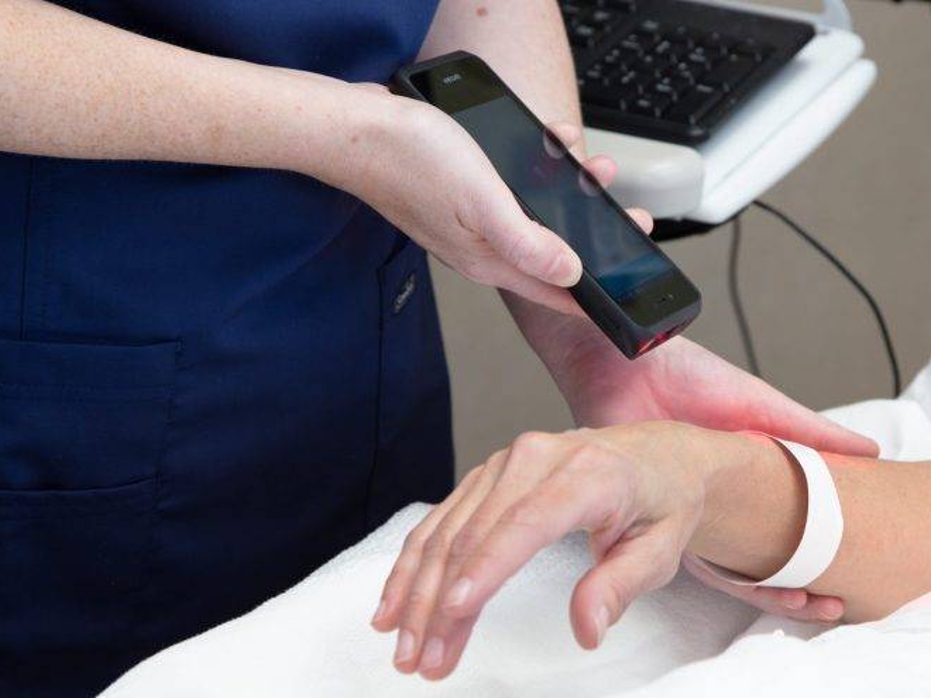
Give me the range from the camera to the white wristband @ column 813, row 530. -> About 1.053 m from the camera.
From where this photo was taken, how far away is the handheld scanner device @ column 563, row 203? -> It's about 1.074 m away.
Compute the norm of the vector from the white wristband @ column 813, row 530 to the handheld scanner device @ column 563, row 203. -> Roughly 0.176 m.
